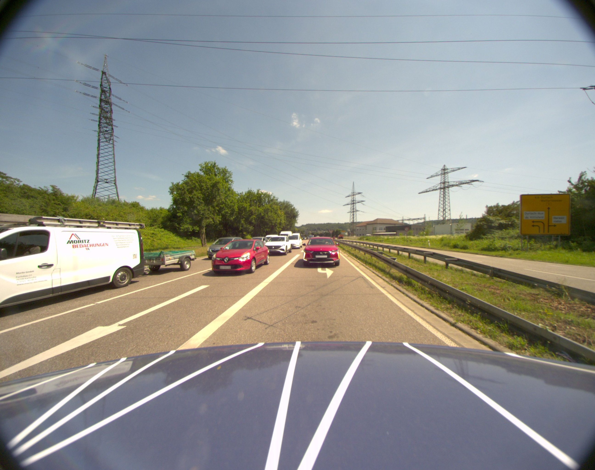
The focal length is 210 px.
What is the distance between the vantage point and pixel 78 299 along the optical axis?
605cm

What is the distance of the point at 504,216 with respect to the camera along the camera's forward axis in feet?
108

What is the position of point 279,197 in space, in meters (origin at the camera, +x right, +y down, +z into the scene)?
(-3.74, -7.57, 40.07)

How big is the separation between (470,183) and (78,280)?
79.5 m

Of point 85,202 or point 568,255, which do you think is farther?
point 85,202

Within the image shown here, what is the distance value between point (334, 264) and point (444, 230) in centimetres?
4896

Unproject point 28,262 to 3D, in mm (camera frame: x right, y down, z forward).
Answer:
(-5977, 553, 4614)

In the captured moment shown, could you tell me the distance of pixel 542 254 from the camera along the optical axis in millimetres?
16406

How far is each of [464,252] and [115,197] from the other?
43253 mm

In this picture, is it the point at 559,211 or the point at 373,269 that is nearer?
the point at 373,269

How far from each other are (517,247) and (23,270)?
31224 mm

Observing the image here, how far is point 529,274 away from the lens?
970cm

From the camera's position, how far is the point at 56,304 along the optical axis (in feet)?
18.2

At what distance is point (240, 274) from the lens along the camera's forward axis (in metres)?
8.30

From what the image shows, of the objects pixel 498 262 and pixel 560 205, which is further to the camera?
pixel 560 205

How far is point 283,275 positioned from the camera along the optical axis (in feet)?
29.0

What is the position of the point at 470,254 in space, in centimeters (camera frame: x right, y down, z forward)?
(1750, 173, 2124)

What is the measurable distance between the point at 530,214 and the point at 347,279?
2015 centimetres

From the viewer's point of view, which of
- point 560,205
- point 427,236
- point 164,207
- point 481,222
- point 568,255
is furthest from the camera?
point 427,236

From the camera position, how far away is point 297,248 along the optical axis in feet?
87.5

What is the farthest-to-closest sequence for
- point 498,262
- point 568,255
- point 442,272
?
1. point 568,255
2. point 498,262
3. point 442,272

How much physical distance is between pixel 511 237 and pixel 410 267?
89.3 ft

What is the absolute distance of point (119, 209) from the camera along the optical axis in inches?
1045
